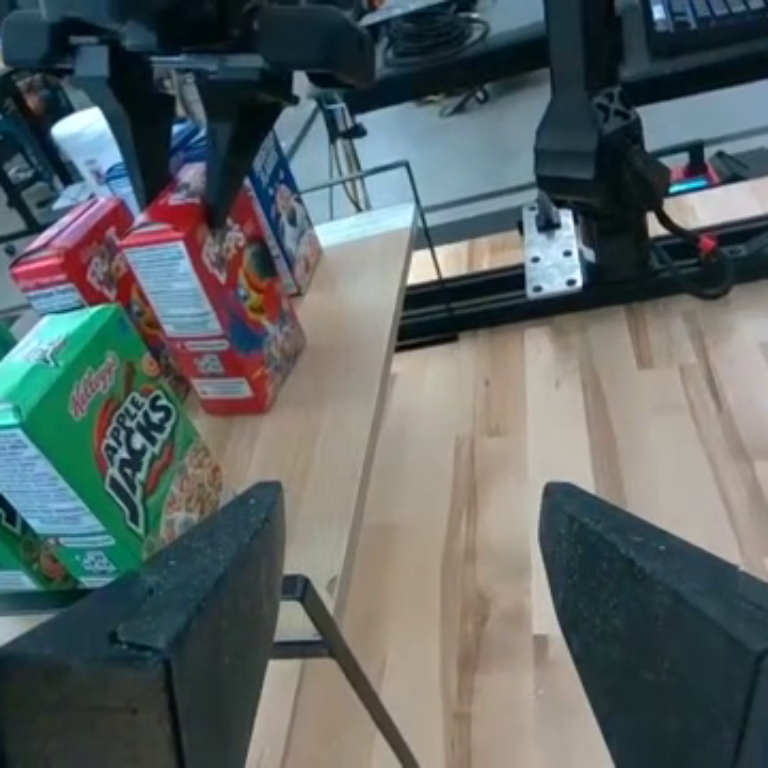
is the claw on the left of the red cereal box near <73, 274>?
No.
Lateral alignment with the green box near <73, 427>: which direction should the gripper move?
left
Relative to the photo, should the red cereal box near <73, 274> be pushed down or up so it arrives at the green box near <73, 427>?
down
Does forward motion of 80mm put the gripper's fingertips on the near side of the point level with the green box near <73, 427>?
Yes.
